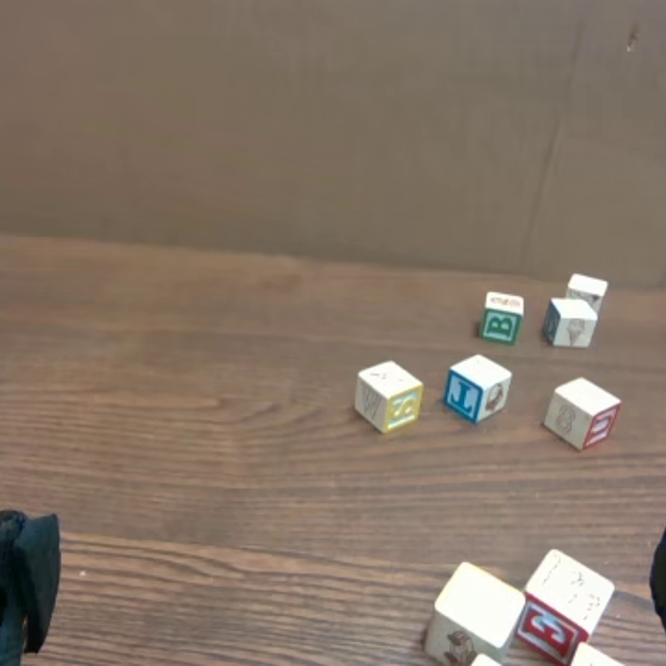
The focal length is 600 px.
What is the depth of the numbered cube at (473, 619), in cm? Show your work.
Physical size ~ 3.1 cm
Edges: (436, 606), (512, 633)
Apparent size = sqrt((512 - 436)**2 + (633 - 606)**2) = 81 px
Distance from the camera = focal length * physical size / apparent size = 600 * 3.1 / 81 = 23.0 cm
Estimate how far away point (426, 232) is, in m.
0.61
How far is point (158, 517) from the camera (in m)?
0.31
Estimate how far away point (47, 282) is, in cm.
53.8
